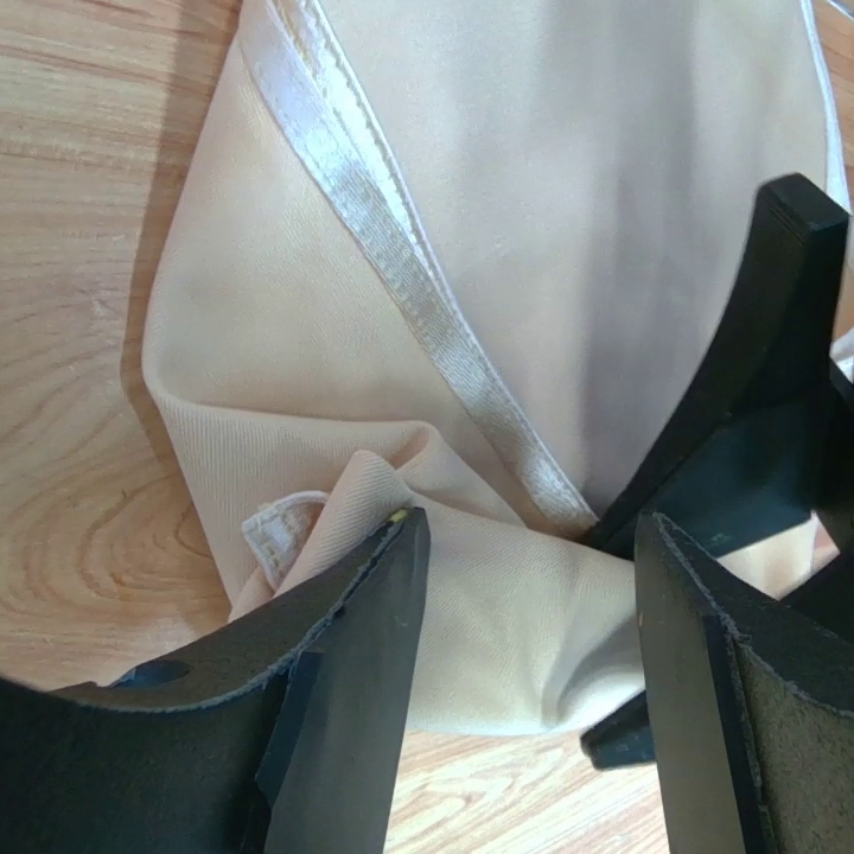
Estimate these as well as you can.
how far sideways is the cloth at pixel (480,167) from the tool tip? Left by 0.011 m.
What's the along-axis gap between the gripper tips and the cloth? ~0.077 m.
